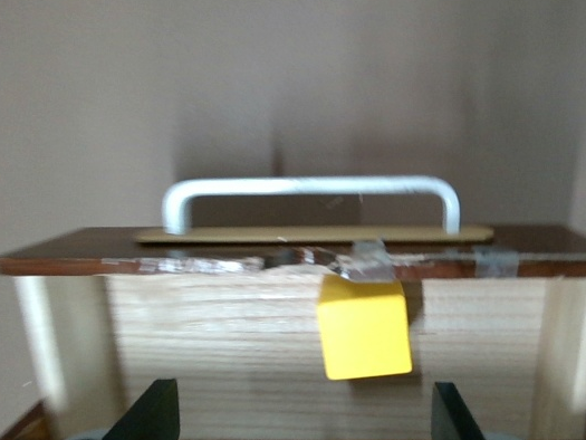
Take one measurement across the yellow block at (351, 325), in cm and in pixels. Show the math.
Physical span ≈ 4.8 cm
Edges: (320, 329), (407, 320)
Apparent span = √((407 - 320)² + (329 - 320)²) = 87 px
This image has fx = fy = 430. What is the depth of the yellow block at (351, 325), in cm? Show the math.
Depth = focal length · physical span / apparent span = 430 · 4.8 / 87 = 23.7 cm
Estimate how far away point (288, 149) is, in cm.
38.4
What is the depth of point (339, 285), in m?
0.25
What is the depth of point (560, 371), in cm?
25.2
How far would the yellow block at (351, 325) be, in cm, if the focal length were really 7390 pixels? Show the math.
Depth = focal length · physical span / apparent span = 7390 · 4.8 / 87 = 407.7 cm
